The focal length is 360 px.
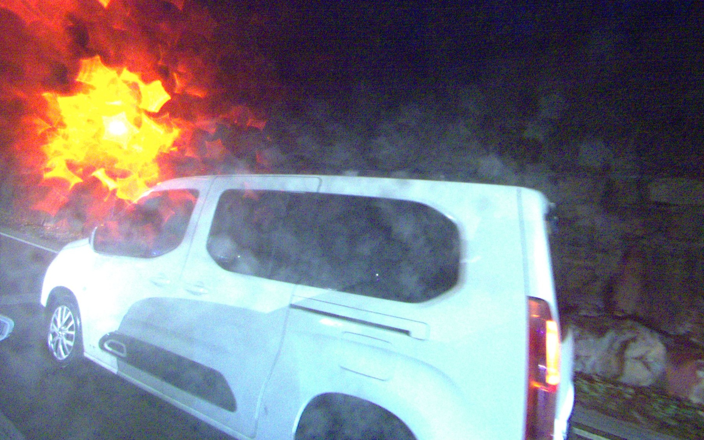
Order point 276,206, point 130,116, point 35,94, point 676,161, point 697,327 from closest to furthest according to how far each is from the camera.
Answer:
point 276,206 < point 697,327 < point 676,161 < point 130,116 < point 35,94

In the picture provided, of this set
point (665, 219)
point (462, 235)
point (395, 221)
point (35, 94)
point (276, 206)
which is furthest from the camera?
point (35, 94)

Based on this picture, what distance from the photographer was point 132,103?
9.04m

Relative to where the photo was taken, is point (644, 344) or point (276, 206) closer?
point (276, 206)

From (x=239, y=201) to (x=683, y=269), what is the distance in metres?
4.76

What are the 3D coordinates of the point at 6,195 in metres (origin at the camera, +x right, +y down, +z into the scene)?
(-13.26, -1.26, 13.80)

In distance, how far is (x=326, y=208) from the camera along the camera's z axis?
1980mm

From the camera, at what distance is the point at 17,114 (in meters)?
22.3

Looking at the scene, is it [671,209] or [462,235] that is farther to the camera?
[671,209]

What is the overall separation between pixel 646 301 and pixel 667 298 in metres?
0.19

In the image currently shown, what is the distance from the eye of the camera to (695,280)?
12.9 feet

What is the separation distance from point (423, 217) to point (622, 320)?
417 cm

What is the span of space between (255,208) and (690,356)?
4.84 meters

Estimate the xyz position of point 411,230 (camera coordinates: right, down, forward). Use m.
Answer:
(0.27, 0.00, 1.68)

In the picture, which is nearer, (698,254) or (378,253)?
(378,253)

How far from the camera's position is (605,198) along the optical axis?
4.61 m

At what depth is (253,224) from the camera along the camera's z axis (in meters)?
2.23

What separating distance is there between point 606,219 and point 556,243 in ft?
12.7

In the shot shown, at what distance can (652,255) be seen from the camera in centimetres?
421

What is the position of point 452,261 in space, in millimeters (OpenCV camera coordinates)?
(418, 128, 1525)

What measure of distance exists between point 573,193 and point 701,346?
207cm

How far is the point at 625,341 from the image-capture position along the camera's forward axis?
4162mm

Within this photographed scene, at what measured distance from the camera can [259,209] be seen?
221cm
